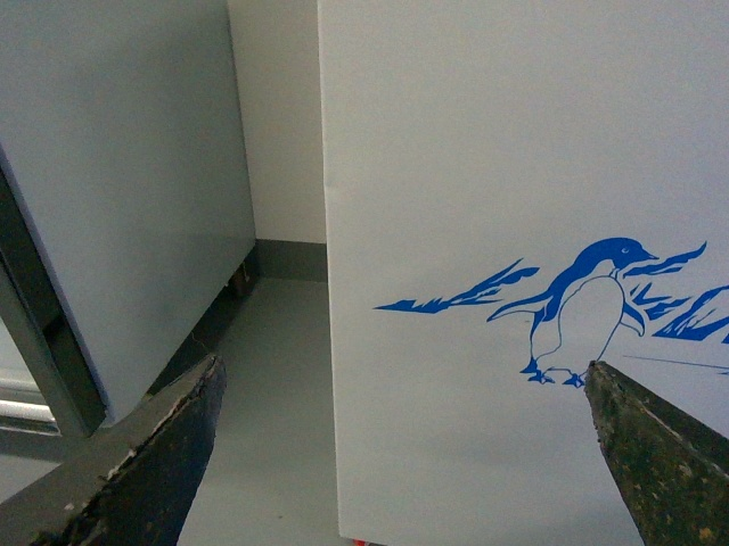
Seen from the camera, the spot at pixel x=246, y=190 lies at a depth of 97.7 cm.
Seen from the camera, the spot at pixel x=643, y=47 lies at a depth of 23.3 cm.
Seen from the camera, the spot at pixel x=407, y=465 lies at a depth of 43.2 cm.
